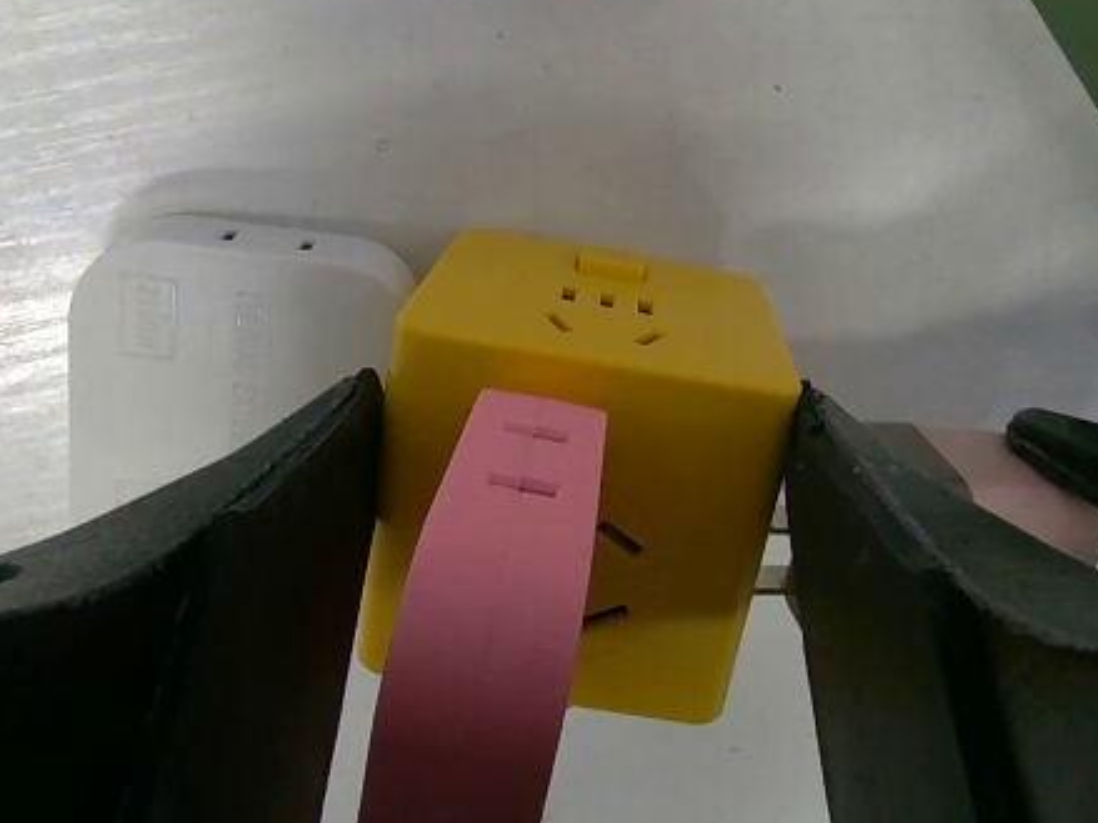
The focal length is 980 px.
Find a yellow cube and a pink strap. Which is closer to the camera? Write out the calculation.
Yellow cube: pixel (669, 346), depth ≈ 14.2 cm
Pink strap: pixel (478, 666), depth ≈ 8.6 cm
Compare the depths: 8.6 < 14.2
Closer to the camera: pink strap
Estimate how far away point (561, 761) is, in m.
0.24
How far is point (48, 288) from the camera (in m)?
0.17
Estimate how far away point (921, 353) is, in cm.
23.4
